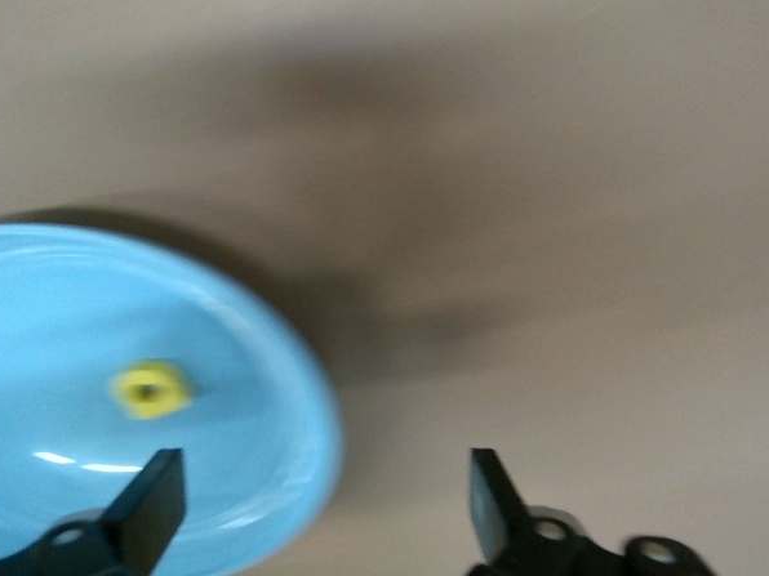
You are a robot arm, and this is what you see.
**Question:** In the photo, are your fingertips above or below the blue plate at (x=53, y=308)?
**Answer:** below

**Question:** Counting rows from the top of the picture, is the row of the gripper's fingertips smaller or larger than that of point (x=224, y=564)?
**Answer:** smaller

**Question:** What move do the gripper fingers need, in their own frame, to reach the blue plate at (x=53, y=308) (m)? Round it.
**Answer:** 0.11 m to the left, 0.04 m up, 0.04 m forward

